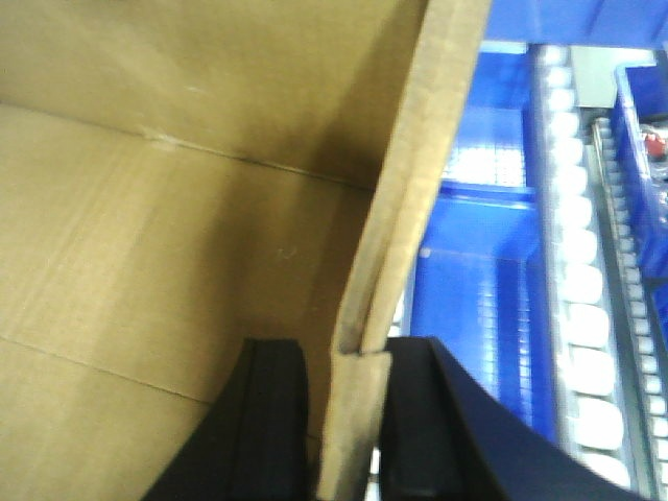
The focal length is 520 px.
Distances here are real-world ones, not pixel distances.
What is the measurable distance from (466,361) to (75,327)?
2.485ft

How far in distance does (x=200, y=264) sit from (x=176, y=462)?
0.241 metres

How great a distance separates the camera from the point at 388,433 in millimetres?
91

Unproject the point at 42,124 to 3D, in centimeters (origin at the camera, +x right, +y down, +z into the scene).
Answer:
(-20.1, -7.5, 35.8)

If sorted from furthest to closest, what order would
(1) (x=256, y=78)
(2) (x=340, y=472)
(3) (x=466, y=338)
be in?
(3) (x=466, y=338) → (1) (x=256, y=78) → (2) (x=340, y=472)

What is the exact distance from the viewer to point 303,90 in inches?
10.26

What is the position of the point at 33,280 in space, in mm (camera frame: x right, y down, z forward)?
(-178, 27, 309)

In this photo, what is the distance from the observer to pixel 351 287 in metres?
0.098

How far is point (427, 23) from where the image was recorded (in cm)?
10.7

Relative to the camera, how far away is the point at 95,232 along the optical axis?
1.054ft

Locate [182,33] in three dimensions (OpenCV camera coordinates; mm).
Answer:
(-72, -95, 246)

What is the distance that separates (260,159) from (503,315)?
743 millimetres

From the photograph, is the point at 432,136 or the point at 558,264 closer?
the point at 432,136

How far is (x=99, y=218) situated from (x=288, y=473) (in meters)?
0.290

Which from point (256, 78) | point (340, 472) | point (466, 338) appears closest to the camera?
point (340, 472)

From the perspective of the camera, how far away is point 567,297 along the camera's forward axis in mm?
377

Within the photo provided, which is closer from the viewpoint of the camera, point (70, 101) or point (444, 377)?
point (444, 377)

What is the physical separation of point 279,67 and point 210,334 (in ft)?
0.491

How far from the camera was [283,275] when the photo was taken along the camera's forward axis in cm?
30.5

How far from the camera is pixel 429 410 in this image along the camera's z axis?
0.090m

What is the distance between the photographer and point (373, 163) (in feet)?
0.980

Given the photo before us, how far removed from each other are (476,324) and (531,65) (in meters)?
0.559

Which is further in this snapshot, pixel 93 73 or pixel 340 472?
pixel 93 73
